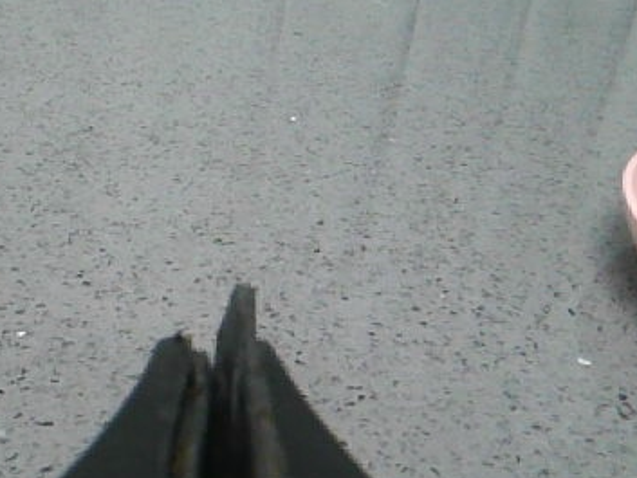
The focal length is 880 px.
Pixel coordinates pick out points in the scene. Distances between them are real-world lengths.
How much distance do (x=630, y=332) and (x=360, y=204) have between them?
10.1cm

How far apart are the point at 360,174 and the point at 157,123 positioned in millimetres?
89

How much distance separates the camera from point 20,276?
0.841 feet

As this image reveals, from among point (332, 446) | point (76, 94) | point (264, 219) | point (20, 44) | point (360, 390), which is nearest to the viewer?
point (332, 446)

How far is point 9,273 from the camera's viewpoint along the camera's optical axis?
0.843 feet

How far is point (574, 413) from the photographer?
242 millimetres

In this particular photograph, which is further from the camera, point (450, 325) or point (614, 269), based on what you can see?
point (614, 269)

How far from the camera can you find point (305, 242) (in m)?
0.30

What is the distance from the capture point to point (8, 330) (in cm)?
23.3

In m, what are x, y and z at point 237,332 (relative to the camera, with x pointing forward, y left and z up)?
(0.119, 0.011, -0.013)

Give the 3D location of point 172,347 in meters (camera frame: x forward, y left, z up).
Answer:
(0.117, 0.019, -0.014)

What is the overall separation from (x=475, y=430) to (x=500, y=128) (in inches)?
8.66

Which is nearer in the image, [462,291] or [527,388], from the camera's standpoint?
[527,388]

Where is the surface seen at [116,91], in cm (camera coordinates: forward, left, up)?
(39.7, 9.3, 6.8)

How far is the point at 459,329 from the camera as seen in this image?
0.27 metres

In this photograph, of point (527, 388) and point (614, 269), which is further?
point (614, 269)

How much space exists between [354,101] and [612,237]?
0.14 m

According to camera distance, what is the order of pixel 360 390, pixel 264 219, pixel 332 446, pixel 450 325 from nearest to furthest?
pixel 332 446, pixel 360 390, pixel 450 325, pixel 264 219

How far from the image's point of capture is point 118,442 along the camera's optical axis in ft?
0.29

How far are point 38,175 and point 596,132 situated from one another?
0.26m

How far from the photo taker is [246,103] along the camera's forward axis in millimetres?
404

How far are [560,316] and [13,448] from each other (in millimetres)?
168

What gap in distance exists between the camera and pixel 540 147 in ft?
1.34
